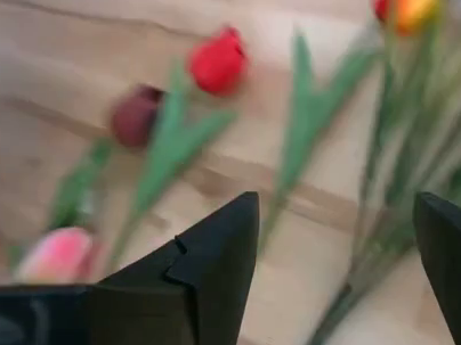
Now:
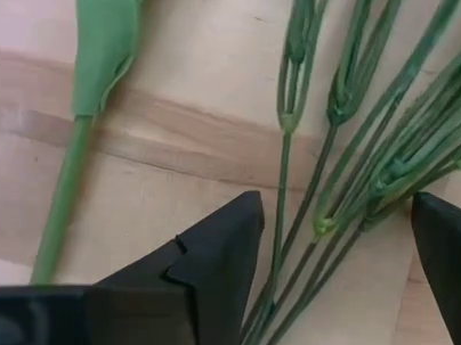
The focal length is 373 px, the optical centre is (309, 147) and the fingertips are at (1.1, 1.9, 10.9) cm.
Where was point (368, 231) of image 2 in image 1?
[405, 255]
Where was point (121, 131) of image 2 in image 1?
[291, 199]
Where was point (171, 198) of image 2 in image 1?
[309, 232]
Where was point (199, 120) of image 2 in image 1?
[325, 197]
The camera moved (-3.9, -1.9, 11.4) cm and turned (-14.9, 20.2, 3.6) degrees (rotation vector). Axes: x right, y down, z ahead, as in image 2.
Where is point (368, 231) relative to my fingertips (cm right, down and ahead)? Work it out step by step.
Match in image 1: (405, 255)
Lens distortion: small
Corrected for the turn = (405, 255) rotated by (14.9, -20.2, -3.6) degrees = (273, 151)
Parallax in x = 273 - 368 = -95 px
Pixels from centre = 273 - 309 = -36 px
Depth = (focal length × move right - pixels from centre × move ahead) / parallax = (373 × (-3.9) - (-36) × 11.4) / (-95) = (-1454.7 - (-410.4)) / (-95) = -1044.3 / (-95) = 11.0 cm
Right of the camera = (x - centre x) × depth / focal length = (368 - 309) × 11.0 / 373 = 1.7 cm
Down from the camera = (y - centre y) × depth / focal length = (231 - 147) × 11.0 / 373 = 2.5 cm
From the fingertips = (right, down, depth) - fingertips = (1.7, 2.5, 11.0) - (1.1, 1.9, 10.9) = (0.6, 0.6, 0.1) cm
Between the fingers? yes
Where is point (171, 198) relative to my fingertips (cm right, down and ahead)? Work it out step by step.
Match in image 1: (309, 232)
Lens distortion: small
Corrected for the turn = (309, 232) rotated by (14.9, -20.2, -3.6) degrees = (175, 139)
Parallax in y = 139 - 198 = -59 px
Pixels from centre = 139 - 147 = -8 px
Depth = (focal length × move down - pixels from centre × move ahead) / parallax = (373 × (-1.9) - (-8) × 11.4) / (-59) = (-708.7 - (-91.2)) / (-59) = -617.5 / (-59) = 10.5 cm
Right of the camera = (x - centre x) × depth / focal length = (171 - 309) × 10.5 / 373 = -3.9 cm
Down from the camera = (y - centre y) × depth / focal length = (198 - 147) × 10.5 / 373 = 1.4 cm
From the fingertips = (right, down, depth) - fingertips = (-3.9, 1.4, 10.5) - (1.1, 1.9, 10.9) = (-5.0, -0.5, -0.4) cm
Between the fingers? maybe
